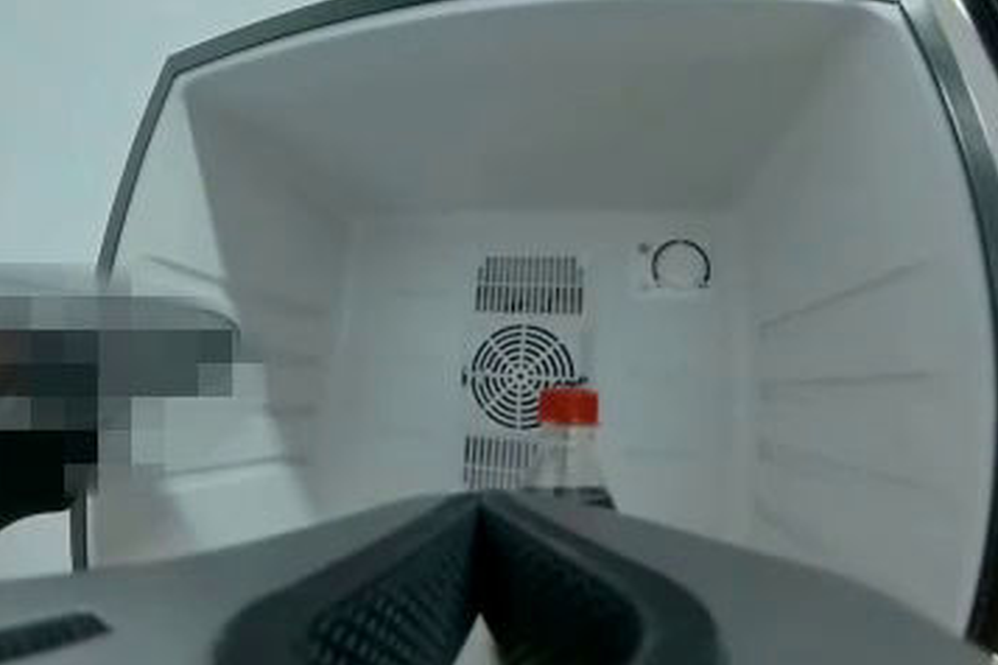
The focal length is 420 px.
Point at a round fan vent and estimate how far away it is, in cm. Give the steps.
Location: (524, 359)
Endpoints: (483, 410), (554, 339)
Size in the image = sqrt((554 - 483)**2 + (410 - 339)**2) = 100 px
Physical size ~ 8.1 cm
Depth = focal length * physical size / size in the image = 420 * 8.1 / 100 = 34.0 cm
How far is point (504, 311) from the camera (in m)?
0.35
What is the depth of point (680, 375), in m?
0.30
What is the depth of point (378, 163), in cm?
30.0
